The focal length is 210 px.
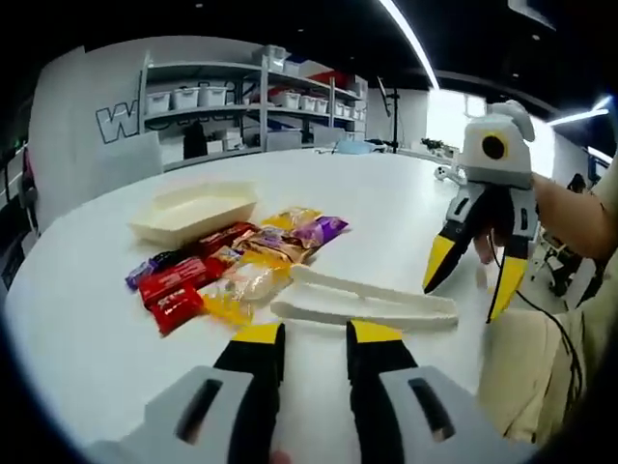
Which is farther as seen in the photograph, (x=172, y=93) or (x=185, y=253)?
(x=172, y=93)

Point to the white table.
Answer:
(87,338)

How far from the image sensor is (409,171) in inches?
28.98

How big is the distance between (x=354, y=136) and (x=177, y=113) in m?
3.595

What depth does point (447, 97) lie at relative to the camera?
3326 mm

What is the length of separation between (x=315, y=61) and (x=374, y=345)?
4.419 metres

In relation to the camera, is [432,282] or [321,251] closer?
[432,282]

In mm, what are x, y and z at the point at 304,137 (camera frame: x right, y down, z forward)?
(-138, -1609, 3199)

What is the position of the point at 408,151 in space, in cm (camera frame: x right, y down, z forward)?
(151.9, -128.4, 278.4)

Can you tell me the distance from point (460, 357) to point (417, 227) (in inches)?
8.05

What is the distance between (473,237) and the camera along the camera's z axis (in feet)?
0.502

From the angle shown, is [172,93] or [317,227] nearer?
[317,227]

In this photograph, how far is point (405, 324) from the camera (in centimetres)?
12.6

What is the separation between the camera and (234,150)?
7.011 feet

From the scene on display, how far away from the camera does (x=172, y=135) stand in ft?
5.972

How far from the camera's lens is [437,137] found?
3.911 m

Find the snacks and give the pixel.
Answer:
(227,266)

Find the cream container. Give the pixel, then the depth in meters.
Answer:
(194, 211), 0.300 meters

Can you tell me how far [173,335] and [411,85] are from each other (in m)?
5.794

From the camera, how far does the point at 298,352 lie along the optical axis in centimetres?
10.9
